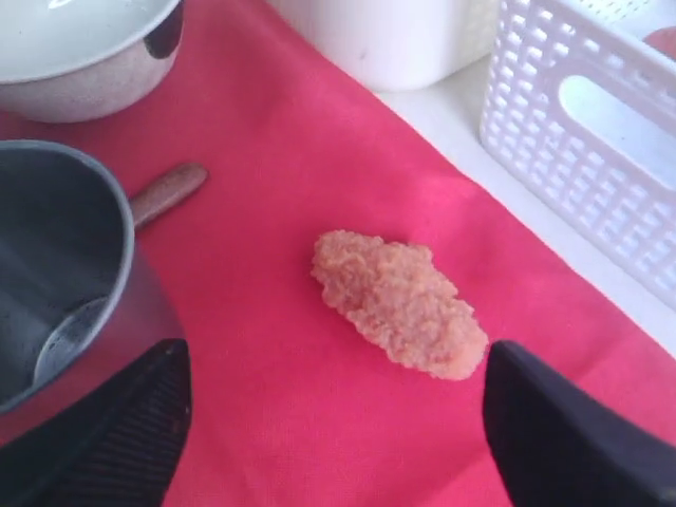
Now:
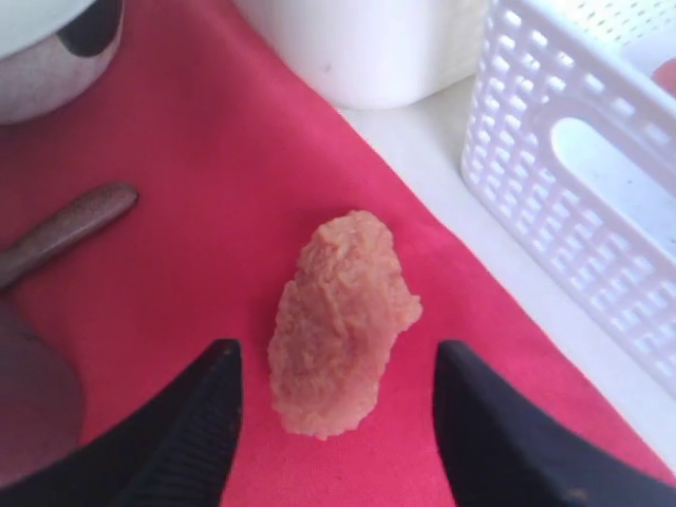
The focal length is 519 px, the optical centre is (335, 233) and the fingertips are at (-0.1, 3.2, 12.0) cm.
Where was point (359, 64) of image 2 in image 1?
[391, 51]
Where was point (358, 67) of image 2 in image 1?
[390, 53]
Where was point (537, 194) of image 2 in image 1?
[548, 146]
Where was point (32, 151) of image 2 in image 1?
[114, 141]
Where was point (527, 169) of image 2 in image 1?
[539, 125]
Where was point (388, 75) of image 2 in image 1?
[415, 59]
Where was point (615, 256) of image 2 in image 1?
[616, 188]
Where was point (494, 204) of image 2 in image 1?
[511, 162]
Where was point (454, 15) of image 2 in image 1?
[468, 6]
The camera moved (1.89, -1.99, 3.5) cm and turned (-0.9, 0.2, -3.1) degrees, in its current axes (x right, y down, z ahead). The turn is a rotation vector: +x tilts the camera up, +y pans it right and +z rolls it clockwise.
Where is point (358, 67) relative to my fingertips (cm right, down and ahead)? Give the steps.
Match in image 1: (390, 53)
Lens distortion: small
With the camera's turn undone = (390, 53) rotated by (0.9, -0.2, 3.1) degrees = (398, 47)
Shift in x = 398 − 358 = 40 px
Pixels from centre = 398 − 335 = 63 px
Depth = (focal length × move right − pixels from centre × move ahead) ÷ shift = (519 × 1.89 − 63 × 3.5) ÷ 40 = (980.91 − 220.5) ÷ 40 = 760.41 ÷ 40 = 19.0 cm
Right of the camera = (x − centre x) × depth ÷ focal length = (358 − 335) × 19.0 ÷ 519 = 0.8 cm
Down from the camera = (y − centre y) × depth ÷ focal length = (67 − 233) × 19.0 ÷ 519 = -6.1 cm
From the fingertips = (right, down, depth) − fingertips = (0.8, -6.1, 19.0) − (-0.1, 3.2, 12.0) = (0.9, -9.3, 7.0) cm
Between the fingers? no
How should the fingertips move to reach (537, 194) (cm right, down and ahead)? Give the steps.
Match in image 1: (548, 146)
Lens distortion: small
With the camera's turn undone = (548, 146) rotated by (0.9, -0.2, 3.1) degrees = (551, 149)
Shift in y = 149 − 194 = -45 px
Pixels from centre = 149 − 233 = -84 px
Depth = (focal length × move down − pixels from centre × move ahead) ÷ shift = (519 × (-1.99) − (-84) × 3.5) ÷ (-45) = (-1032.81 − (-294)) ÷ (-45) = -738.81 ÷ (-45) = 16.4 cm
Right of the camera = (x − centre x) × depth ÷ focal length = (537 − 335) × 16.4 ÷ 519 = 6.4 cm
Down from the camera = (y − centre y) × depth ÷ focal length = (194 − 233) × 16.4 ÷ 519 = -1.2 cm
From the fingertips = (right, down, depth) − fingertips = (6.4, -1.2, 16.4) − (-0.1, 3.2, 12.0) = (6.5, -4.4, 4.4) cm
Between the fingers? no
